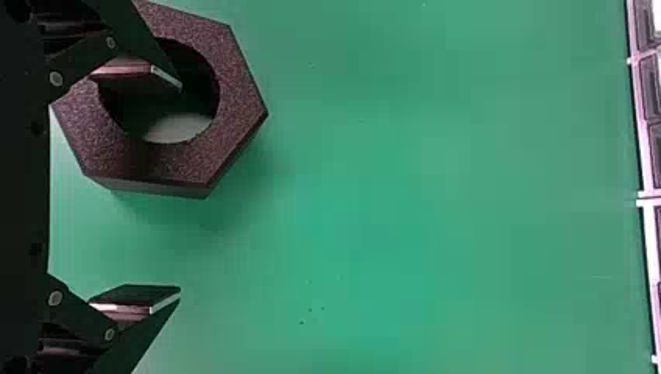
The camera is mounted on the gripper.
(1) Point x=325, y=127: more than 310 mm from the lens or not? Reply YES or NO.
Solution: NO
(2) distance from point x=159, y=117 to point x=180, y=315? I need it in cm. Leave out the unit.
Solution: 11.7
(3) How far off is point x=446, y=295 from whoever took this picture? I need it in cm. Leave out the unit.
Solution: 26.0
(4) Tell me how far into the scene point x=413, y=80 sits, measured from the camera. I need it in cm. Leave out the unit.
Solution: 27.6
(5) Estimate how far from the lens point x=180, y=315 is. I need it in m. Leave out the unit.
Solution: 0.193
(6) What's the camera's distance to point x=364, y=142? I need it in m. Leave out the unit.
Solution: 0.251
